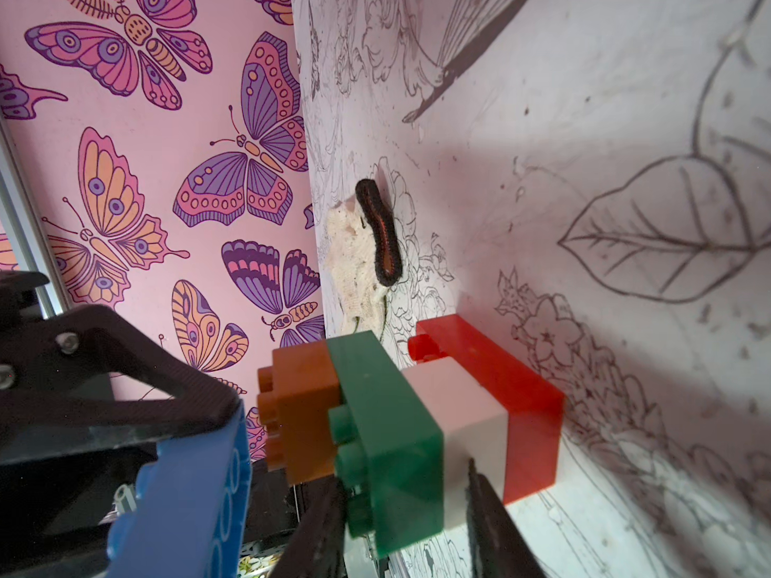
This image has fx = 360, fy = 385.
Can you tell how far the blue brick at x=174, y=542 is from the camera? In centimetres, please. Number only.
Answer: 8.2
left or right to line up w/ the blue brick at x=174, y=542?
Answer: left
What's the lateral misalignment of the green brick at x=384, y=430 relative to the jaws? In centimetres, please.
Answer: 0.6 to the left
